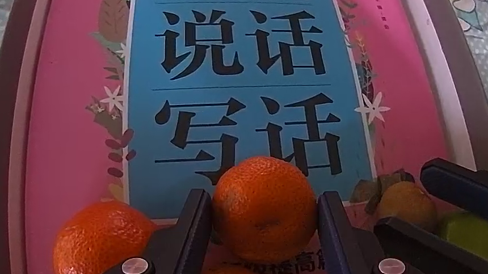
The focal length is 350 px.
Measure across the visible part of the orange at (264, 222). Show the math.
Physical span ~ 3.8 cm
Edges: (264, 156), (264, 264)
Apparent span = 264 - 156 = 108 px
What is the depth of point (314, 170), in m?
0.15
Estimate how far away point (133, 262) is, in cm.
7.6
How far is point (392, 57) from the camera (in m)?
0.18
